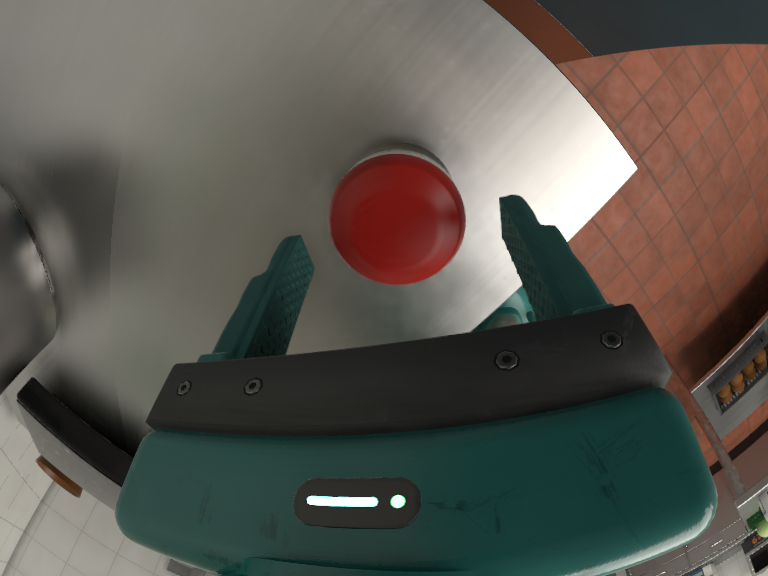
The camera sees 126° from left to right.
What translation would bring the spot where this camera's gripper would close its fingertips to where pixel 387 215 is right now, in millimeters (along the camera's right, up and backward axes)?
(-6, 6, 10)

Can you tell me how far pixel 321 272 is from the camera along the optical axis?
0.748 feet

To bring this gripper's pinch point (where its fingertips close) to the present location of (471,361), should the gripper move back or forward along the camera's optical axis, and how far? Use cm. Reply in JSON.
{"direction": "back", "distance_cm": 9.1}

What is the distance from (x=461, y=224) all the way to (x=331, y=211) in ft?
0.18

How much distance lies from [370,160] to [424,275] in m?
0.06

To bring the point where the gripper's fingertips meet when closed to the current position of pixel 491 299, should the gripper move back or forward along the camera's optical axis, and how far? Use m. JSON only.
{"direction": "forward", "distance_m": 0.077}

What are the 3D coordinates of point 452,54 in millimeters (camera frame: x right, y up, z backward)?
(36, 124, -155)

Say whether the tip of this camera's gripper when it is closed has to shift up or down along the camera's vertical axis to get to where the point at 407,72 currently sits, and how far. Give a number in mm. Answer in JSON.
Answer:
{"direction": "up", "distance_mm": 92}

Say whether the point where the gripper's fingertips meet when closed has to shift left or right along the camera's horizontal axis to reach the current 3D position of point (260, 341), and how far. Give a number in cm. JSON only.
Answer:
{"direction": "left", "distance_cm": 4.7}

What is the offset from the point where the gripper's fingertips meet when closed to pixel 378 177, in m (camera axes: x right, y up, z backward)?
(-0.010, 0.021, 0.015)

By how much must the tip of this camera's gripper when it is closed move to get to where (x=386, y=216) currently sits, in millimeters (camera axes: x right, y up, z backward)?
(-6, 6, 9)

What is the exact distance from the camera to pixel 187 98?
17.3 centimetres

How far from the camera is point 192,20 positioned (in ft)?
0.48

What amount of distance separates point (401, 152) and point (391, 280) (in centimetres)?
5.7

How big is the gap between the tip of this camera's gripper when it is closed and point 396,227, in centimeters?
0.8

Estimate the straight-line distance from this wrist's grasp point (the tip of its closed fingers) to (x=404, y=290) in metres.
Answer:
0.08

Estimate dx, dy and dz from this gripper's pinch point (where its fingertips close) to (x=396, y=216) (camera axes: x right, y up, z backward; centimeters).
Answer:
(-0.2, 0.6, 1.0)

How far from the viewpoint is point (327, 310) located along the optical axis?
0.797 ft

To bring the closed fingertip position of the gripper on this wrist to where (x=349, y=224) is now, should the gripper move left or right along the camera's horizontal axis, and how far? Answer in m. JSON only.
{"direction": "left", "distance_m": 0.022}

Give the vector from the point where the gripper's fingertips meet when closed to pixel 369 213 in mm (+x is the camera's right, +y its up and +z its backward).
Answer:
(-13, 7, 10)
